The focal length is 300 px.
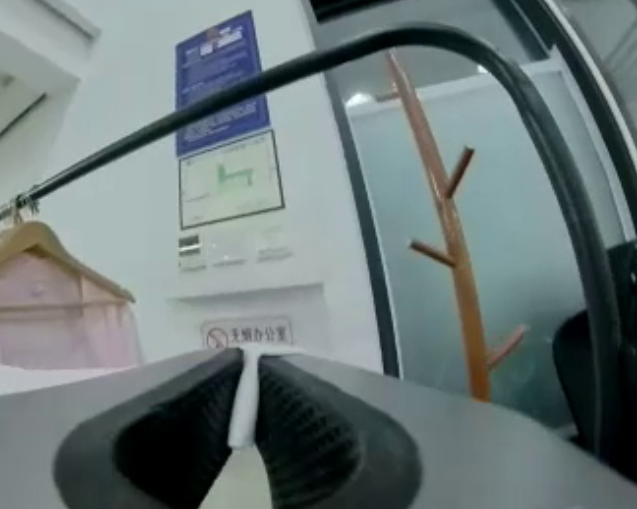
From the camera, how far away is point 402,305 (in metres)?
0.978

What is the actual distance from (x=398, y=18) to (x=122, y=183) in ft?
4.376

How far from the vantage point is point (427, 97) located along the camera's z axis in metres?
1.001

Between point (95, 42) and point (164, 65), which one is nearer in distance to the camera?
point (164, 65)

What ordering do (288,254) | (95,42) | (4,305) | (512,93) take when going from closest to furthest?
(512,93) → (4,305) → (288,254) → (95,42)

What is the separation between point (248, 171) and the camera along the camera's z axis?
27.67 inches

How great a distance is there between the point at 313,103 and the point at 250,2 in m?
0.485

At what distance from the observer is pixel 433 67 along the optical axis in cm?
102.9

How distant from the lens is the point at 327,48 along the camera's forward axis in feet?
0.853

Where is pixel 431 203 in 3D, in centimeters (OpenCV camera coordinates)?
(37.8, -16.0, 98.3)

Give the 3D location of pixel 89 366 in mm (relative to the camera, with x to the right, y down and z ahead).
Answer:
(-422, 237, 460)

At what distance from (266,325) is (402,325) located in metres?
0.473

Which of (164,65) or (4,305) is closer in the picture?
(4,305)

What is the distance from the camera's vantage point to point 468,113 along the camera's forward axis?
38.24 inches

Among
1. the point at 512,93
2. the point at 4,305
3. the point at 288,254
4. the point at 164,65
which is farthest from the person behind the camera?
the point at 164,65

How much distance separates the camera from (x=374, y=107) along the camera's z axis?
1034 millimetres

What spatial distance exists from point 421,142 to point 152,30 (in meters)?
1.115

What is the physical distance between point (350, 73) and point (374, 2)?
1.473ft

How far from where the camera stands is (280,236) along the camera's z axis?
680 mm

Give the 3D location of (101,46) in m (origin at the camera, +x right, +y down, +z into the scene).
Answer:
(-0.980, -0.960, 0.924)

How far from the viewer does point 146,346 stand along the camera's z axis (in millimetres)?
764

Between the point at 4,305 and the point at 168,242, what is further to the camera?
the point at 168,242

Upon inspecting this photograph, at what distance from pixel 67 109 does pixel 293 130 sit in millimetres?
1147
